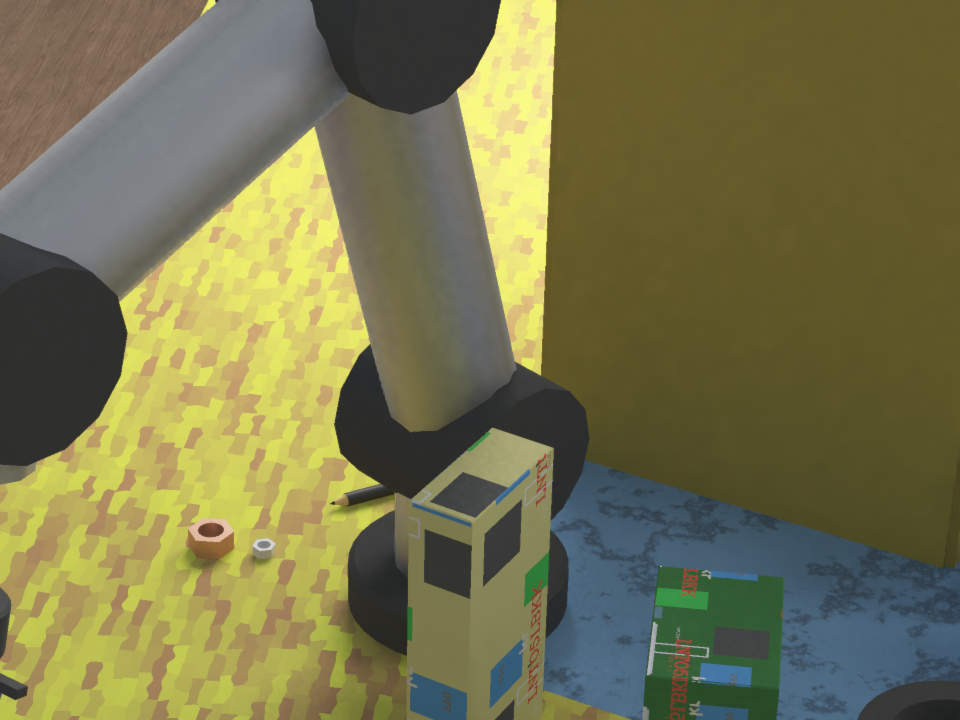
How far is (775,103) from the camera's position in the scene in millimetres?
1613

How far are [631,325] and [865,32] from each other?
0.275 meters

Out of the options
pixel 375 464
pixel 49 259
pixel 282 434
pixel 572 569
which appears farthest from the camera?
pixel 282 434

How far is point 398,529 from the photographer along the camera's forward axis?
63.65 inches

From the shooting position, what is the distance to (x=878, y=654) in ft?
5.334

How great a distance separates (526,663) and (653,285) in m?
0.309

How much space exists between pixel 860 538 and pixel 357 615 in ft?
1.109

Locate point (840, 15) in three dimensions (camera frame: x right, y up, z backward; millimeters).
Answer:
(212, 202, -1566)

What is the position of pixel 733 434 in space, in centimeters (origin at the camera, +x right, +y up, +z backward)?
(16.5, -4.9, -173.8)

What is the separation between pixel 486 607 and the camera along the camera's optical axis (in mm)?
1446

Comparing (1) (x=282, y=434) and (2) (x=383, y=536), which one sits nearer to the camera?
(2) (x=383, y=536)

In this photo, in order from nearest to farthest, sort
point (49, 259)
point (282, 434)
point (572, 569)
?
point (49, 259) < point (572, 569) < point (282, 434)

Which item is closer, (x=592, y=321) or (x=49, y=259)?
(x=49, y=259)

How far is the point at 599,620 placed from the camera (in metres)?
1.649

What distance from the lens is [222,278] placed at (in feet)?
6.611

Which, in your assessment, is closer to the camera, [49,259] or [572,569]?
[49,259]

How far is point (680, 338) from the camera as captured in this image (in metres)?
1.724

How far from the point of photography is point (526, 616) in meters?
1.498

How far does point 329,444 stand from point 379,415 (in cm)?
25.0

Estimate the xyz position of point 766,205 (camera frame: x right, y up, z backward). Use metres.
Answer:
(0.177, 0.096, -1.648)

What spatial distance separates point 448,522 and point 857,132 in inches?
14.90

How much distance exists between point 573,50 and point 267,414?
36.0 centimetres

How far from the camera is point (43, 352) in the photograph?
1.276 metres
